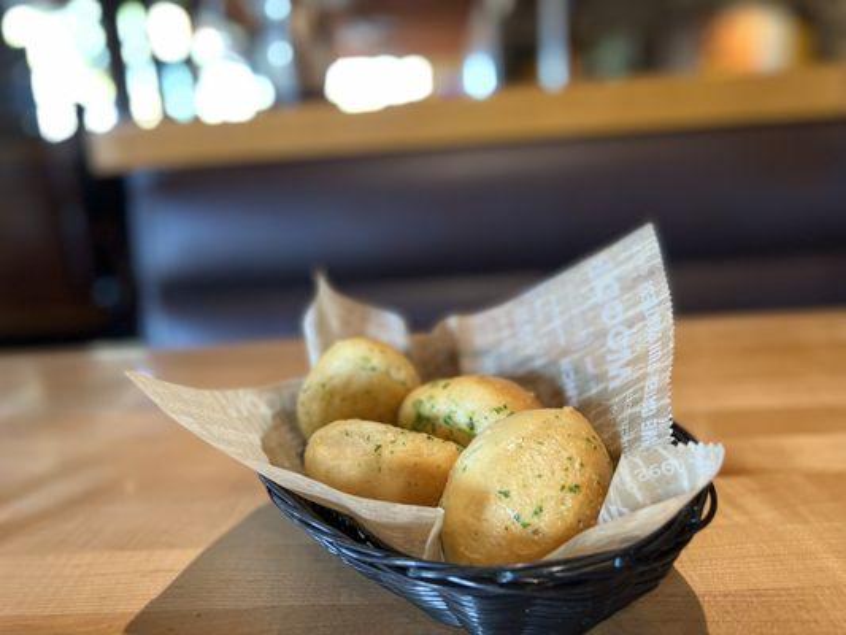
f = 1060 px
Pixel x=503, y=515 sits 45.4 cm from the camera.
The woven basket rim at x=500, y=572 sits 41.4 cm from the camera.
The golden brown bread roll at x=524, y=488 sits 45.8 cm from the camera.
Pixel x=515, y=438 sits 47.3 cm from the camera.
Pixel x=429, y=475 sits 50.1 cm from the camera.
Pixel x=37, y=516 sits 62.6 cm from the camera.
